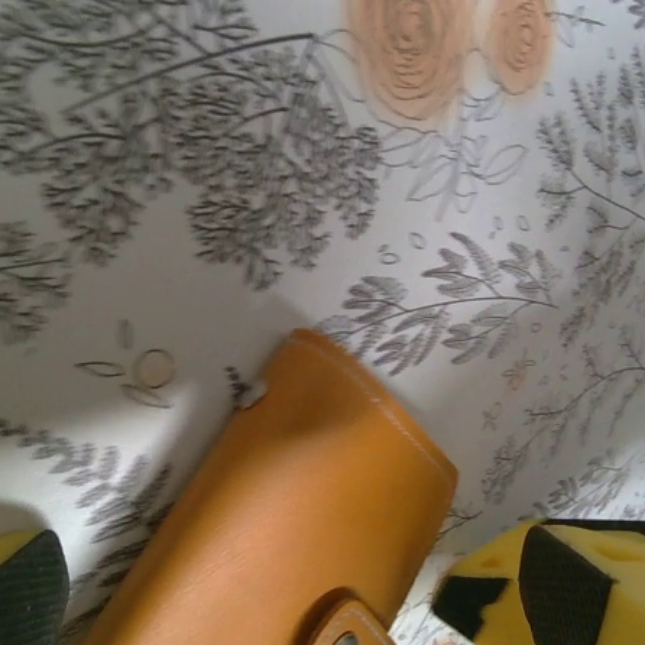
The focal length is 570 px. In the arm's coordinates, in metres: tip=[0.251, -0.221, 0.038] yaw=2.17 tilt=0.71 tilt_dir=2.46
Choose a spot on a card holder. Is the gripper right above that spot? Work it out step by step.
Card holder: pixel (291, 521)
Going straight down, the gripper lands at: (244, 520)
Error right in the picture ≈ 0.011 m
Error up in the picture ≈ -0.004 m
Picture right, in the arm's axes = (cos(yaw), sin(yaw)) = (cos(2.17), sin(2.17)) = (-0.564, 0.826)
Picture up, in the arm's axes = (-sin(yaw), cos(yaw)) = (-0.826, -0.564)
Move = error right × picture right + error up × picture up = 0.011 × (-0.564, 0.826) + (-0.004) × (-0.826, -0.564) = (-0.003, 0.011) m
New position = tip + move = (0.251, -0.221) + (-0.003, 0.011) = (0.248, -0.210) m
Length of the move = √((-0.003)² + 0.011²) = 0.011 m
Lined up (within 0.02 m)? 0.011 < 0.02, so yes
